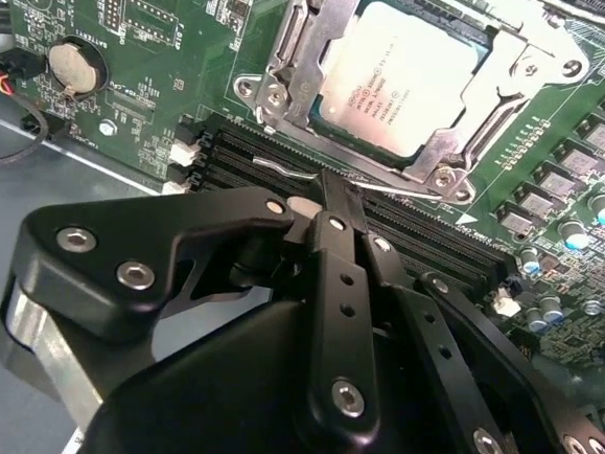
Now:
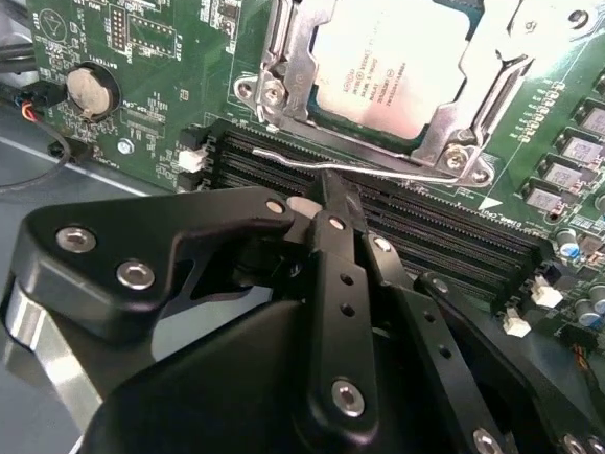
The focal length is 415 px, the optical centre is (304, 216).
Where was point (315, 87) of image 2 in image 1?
[319, 97]
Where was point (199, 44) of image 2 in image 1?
[201, 36]
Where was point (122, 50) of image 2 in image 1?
[115, 30]
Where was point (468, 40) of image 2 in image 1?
[473, 74]
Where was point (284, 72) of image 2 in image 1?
[289, 78]
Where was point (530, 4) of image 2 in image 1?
[534, 50]
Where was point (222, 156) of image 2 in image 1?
[213, 150]
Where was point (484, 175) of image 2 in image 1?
[465, 194]
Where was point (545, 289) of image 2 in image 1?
[506, 300]
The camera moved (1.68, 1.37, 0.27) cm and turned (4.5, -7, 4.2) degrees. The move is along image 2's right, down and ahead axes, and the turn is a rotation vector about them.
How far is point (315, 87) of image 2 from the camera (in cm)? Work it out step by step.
Match in image 1: (319, 97)
Lens distortion: small
Without the rotation = (319, 97) rotated by (-4.5, 7, -4.2) degrees = (362, 128)
Shift in x = 362 − 315 = 47 px
Pixels from centre = 362 − 304 = 58 px
Depth = (focal length × move right − pixels from centre × move ahead) ÷ shift = (415 × 1.68 − 58 × 0.27) ÷ 47 = (697.2 − 15.66) ÷ 47 = 681.54 ÷ 47 = 14.5 cm
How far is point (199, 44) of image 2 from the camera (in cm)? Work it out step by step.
Match in image 1: (201, 36)
Lens distortion: small
Without the rotation = (201, 36) rotated by (-4.5, 7, -4.2) degrees = (245, 83)
Shift in x = 245 − 199 = 46 px
Pixels from centre = 245 − 304 = -59 px
Depth = (focal length × move right − pixels from centre × move ahead) ÷ shift = (415 × 1.68 − (-59) × 0.27) ÷ 46 = (697.2 − (-15.93)) ÷ 46 = 713.13 ÷ 46 = 15.5 cm
